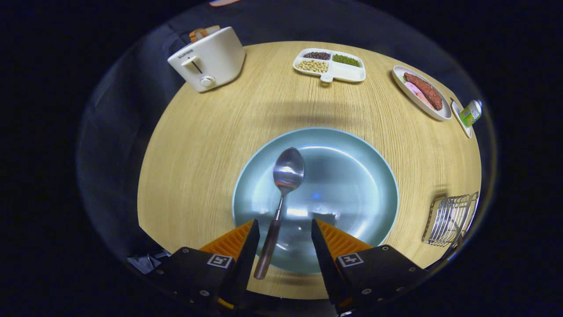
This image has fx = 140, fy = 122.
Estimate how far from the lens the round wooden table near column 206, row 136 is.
The depth is 9.8 inches.
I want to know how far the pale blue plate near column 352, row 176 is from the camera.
About 7.1 inches.
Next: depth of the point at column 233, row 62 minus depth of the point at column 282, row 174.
I'd say 1.8 inches.
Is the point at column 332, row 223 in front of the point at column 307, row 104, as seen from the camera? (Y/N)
Y.
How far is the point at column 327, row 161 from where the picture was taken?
Somewhere near 7.5 inches.
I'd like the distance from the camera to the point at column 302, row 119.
About 8.9 inches.
